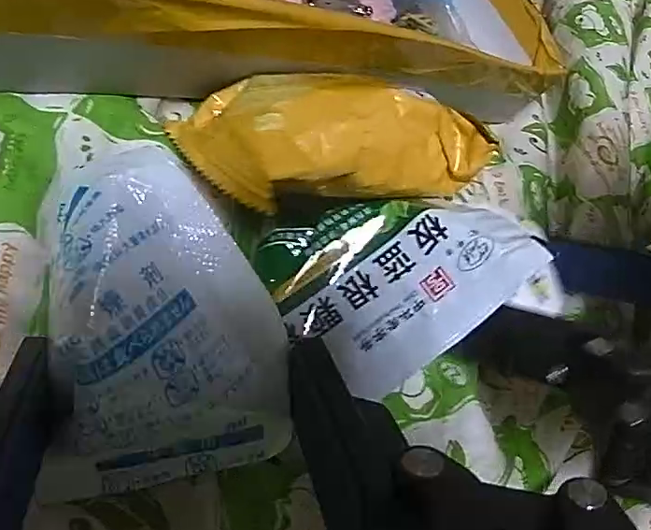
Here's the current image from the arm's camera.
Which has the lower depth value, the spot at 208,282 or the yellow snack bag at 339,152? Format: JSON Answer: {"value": "spot at 208,282"}
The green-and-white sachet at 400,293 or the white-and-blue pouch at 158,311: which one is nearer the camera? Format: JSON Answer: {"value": "white-and-blue pouch"}
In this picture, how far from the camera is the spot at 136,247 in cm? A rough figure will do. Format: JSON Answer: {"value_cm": 10}
